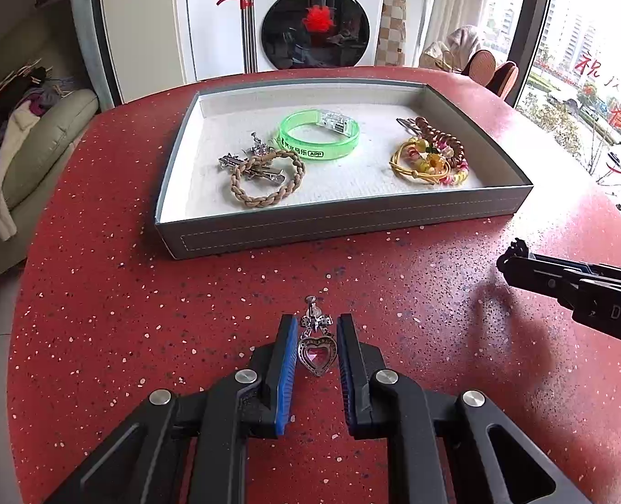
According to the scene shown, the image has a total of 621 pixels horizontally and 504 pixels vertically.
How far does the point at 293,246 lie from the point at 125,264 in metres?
0.121

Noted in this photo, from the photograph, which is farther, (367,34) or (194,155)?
(367,34)

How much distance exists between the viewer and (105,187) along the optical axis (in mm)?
221

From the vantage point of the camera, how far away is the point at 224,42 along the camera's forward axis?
94.5 centimetres

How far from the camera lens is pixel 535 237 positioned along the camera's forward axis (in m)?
0.195

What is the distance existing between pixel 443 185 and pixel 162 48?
97.6 centimetres

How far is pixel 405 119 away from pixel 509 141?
0.541 feet

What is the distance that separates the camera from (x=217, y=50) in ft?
3.171

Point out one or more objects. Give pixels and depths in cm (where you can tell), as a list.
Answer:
- heart brooch (316, 340): 12.6 cm
- green bangle (315, 139)
- braided ring (264, 180)
- grey tray (338, 221): 16.9 cm

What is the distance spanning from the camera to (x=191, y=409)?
0.068 m

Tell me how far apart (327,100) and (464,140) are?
0.543ft

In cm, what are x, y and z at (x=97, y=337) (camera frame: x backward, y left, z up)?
(-13.6, 13.6, -5.5)

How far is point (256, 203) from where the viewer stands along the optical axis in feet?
0.630

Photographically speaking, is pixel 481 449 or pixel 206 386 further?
pixel 206 386

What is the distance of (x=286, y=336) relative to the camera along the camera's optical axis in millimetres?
99

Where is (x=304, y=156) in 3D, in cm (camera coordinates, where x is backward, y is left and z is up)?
(-22.6, 0.5, 8.0)

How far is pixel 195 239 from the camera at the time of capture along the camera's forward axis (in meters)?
0.157

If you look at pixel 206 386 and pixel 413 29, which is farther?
pixel 413 29
